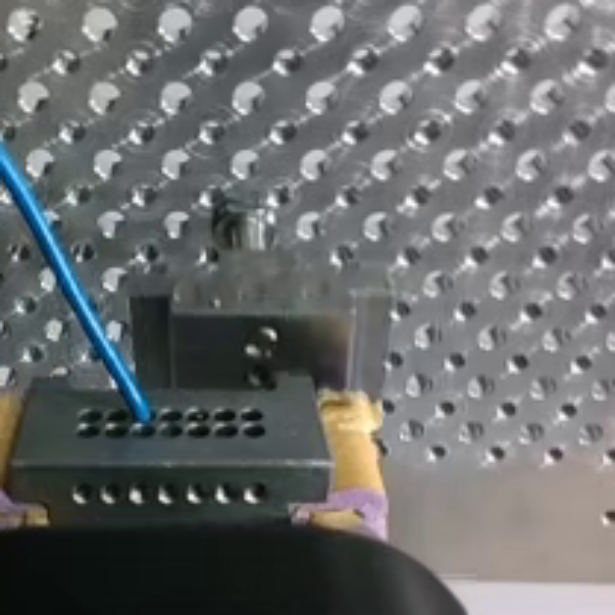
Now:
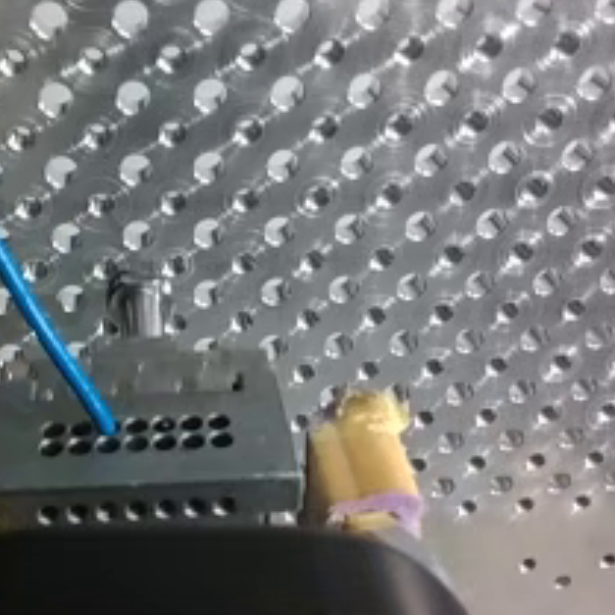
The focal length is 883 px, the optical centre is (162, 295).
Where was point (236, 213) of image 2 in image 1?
[345, 145]
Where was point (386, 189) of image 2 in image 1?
[500, 126]
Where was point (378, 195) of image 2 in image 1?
[490, 132]
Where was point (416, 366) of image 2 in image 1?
[515, 308]
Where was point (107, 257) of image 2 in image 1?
[214, 185]
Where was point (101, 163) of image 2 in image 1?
[215, 90]
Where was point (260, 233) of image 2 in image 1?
[367, 166]
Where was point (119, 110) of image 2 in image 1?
[236, 36]
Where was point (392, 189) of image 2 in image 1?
[506, 127]
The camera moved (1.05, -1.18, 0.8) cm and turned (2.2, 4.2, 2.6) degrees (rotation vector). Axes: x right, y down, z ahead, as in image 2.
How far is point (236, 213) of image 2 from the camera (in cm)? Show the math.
Match in image 1: (345, 145)
Lens distortion: small
Without the rotation = (345, 145) rotated by (-2.2, -4.2, -2.6) degrees = (271, 175)
Parallax in y = 175 - 213 = -38 px
Pixels from centre = 175 - 295 = -120 px
Depth = (focal length × move down - pixels from centre × move ahead) / parallax = (883 × (-1.18) - (-120) × 0.8) / (-38) = (-1041.94 - (-96)) / (-38) = -945.94 / (-38) = 24.9 cm
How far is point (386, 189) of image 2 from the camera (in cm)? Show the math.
Match in image 1: (500, 126)
Lens distortion: small
Without the rotation = (500, 126) rotated by (-2.2, -4.2, -2.6) degrees = (419, 151)
Parallax in y = 151 - 189 = -38 px
Pixels from centre = 151 - 295 = -144 px
Depth = (focal length × move down - pixels from centre × move ahead) / parallax = (883 × (-1.18) - (-144) × 0.8) / (-38) = (-1041.94 - (-115.2)) / (-38) = -926.74 / (-38) = 24.4 cm
